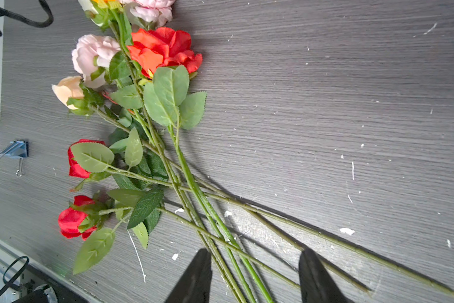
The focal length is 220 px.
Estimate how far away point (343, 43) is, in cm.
22.7
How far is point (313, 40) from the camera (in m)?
0.238
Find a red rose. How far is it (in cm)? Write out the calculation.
Pixel: (160, 48)
Edge pixels: (130, 55), (189, 47)
Size in pixels = sqrt((189 - 130)**2 + (55 - 47)**2) = 60 px
True size ~ 7.0 cm
Distance = focal length * true size / size in pixels = 220 * 7.0 / 60 = 25.7 cm
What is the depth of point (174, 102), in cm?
26.7
